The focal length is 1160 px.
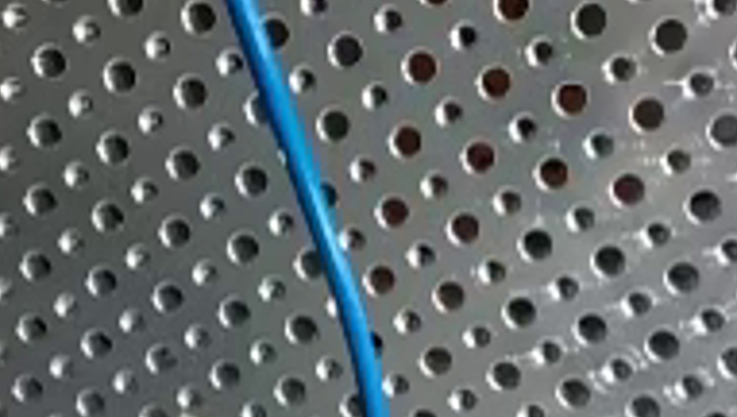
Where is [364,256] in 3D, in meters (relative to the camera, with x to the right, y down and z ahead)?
(-0.001, 0.013, 0.325)

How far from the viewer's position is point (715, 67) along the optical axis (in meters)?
0.295

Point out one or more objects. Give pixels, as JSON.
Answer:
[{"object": "blue cable", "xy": [295, 167]}]

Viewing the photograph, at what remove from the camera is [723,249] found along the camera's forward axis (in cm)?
30.9

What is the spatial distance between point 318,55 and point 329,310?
7.2 centimetres

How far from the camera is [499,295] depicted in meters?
0.321

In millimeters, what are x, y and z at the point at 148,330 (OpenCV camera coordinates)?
(-65, 36, 344)

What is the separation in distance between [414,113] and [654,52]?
0.063 m

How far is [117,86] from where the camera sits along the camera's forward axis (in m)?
0.328

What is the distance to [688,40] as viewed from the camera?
0.969ft

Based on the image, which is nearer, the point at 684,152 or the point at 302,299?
the point at 684,152

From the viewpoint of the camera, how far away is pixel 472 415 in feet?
1.086

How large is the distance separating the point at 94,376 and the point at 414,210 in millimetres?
113

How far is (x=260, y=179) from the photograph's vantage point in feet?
1.084

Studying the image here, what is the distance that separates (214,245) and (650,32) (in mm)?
132

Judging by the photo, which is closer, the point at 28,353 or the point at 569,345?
the point at 569,345

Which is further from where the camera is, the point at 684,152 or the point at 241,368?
the point at 241,368

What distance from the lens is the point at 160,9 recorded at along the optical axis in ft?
1.044
